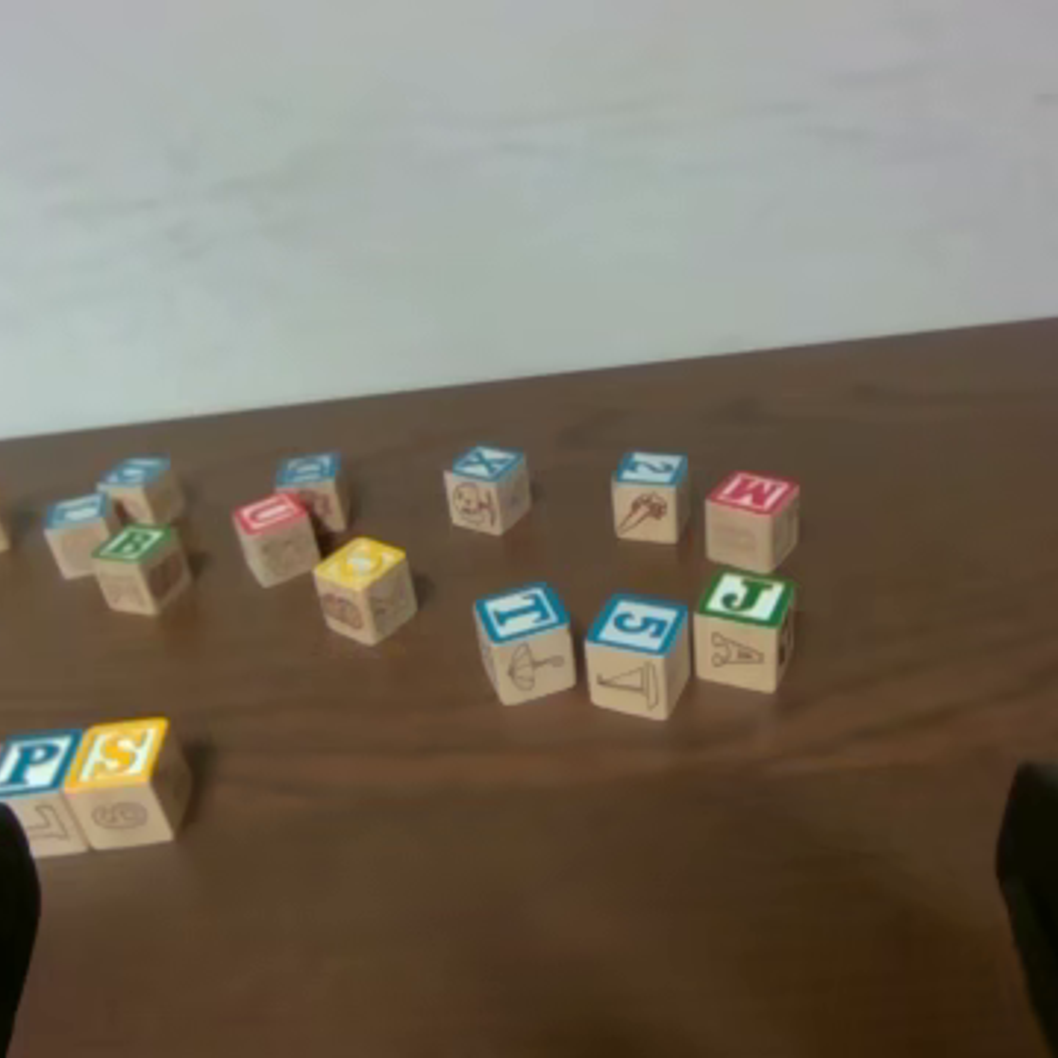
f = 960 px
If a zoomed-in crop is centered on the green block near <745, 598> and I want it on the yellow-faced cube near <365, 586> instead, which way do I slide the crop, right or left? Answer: left
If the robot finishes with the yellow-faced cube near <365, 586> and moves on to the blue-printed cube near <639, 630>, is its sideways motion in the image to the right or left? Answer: right
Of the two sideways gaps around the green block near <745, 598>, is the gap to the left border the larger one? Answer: yes
